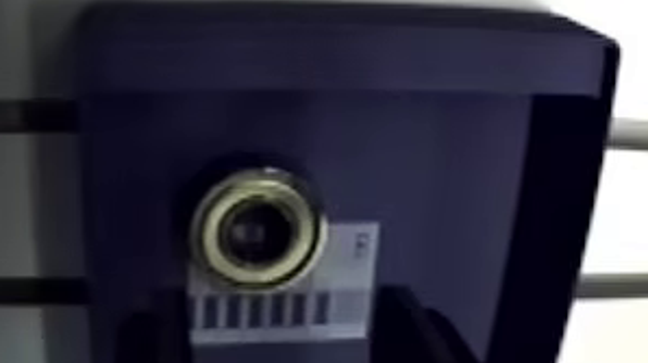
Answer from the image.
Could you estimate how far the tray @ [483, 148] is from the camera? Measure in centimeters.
22.0 cm.
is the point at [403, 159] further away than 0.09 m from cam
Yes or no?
Yes.
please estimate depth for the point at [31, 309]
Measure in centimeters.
21.6 cm, roughly.
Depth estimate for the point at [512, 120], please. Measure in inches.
8.6 in.
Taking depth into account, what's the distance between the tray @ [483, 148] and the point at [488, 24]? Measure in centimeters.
Looks like 4.2 cm.
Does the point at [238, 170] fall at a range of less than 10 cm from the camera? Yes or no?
No.
